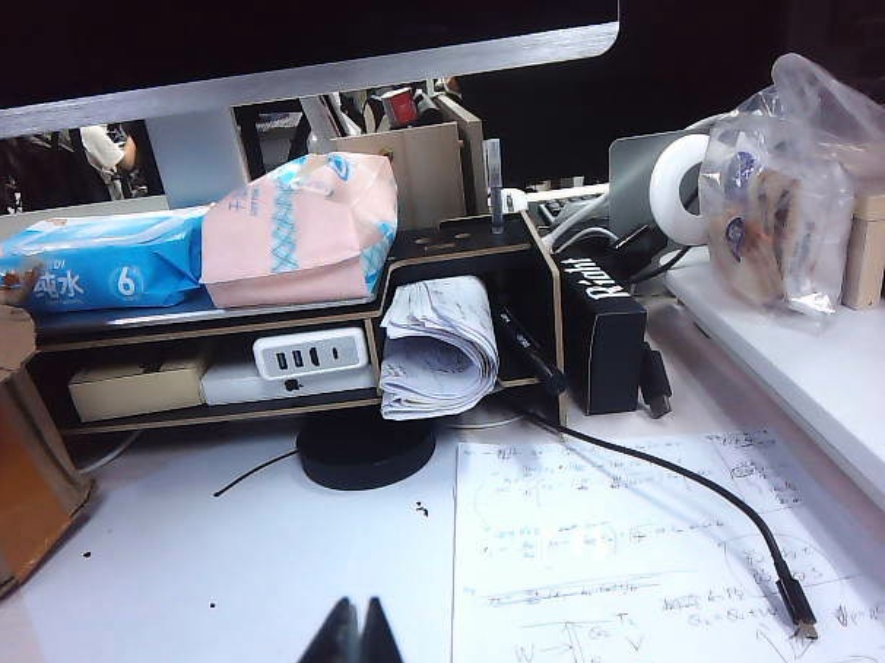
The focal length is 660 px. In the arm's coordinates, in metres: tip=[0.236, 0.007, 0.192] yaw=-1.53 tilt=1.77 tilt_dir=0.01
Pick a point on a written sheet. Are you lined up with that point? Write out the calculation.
Written sheet: pixel (637, 584)
Spot straight below the gripper: below the image
Error right in the image ≈ 0.092 m
Error up in the image ≈ 0.203 m
Image right, in the arm's axes = (cos(yaw), sin(yaw)) = (cos(-1.53), sin(-1.53)) = (0.041, -0.999)
Image up, in the arm's axes = (-sin(yaw), cos(yaw)) = (0.999, 0.041)
Move = error right × image right + error up × image up = 0.092 × (0.041, -0.999) + 0.203 × (0.999, 0.041) = (0.207, -0.084) m
Goal = tip + move = (0.236, 0.007) + (0.207, -0.084) = (0.443, -0.077) m
Length of the move = √(0.207² + (-0.084)²) = 0.223 m
Lined up (within 0.02 m)? 0.223 ≥ 0.02, so no
